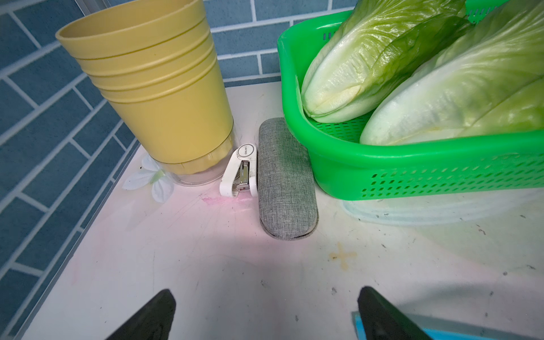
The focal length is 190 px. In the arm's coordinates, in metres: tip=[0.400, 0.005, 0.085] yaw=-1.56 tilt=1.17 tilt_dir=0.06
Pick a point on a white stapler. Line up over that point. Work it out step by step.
White stapler: at (239, 170)
Where the gripper would land: (276, 314)
Gap right in the image ≈ -0.038 m
Gap up in the image ≈ 0.128 m
Image right, in the arm's axes = (cos(yaw), sin(yaw)) = (cos(-1.56), sin(-1.56)) = (0.011, -1.000)
Image up, in the arm's axes = (-sin(yaw), cos(yaw)) = (1.000, 0.011)
Move = gap right × image right + gap up × image up = -0.038 × (0.011, -1.000) + 0.128 × (1.000, 0.011) = (0.128, 0.039) m
Goal = tip + move = (0.400, 0.005) + (0.128, 0.039) = (0.528, 0.044) m
Length of the move = √(0.128² + 0.039²) = 0.134 m
Lined up before moving (within 0.02 m)? 0.134 ≥ 0.02, so no
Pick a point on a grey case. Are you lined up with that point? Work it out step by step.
Grey case: at (284, 179)
Where the gripper would land: (276, 314)
Gap right in the image ≈ 0.013 m
Gap up in the image ≈ 0.101 m
Image right, in the arm's axes = (cos(yaw), sin(yaw)) = (cos(-1.56), sin(-1.56)) = (0.011, -1.000)
Image up, in the arm's axes = (-sin(yaw), cos(yaw)) = (1.000, 0.011)
Move = gap right × image right + gap up × image up = 0.013 × (0.011, -1.000) + 0.101 × (1.000, 0.011) = (0.101, -0.012) m
Goal = tip + move = (0.400, 0.005) + (0.101, -0.012) = (0.501, -0.007) m
Length of the move = √(0.101² + (-0.012)²) = 0.102 m
Lined up (within 0.02 m)? 0.102 ≥ 0.02, so no
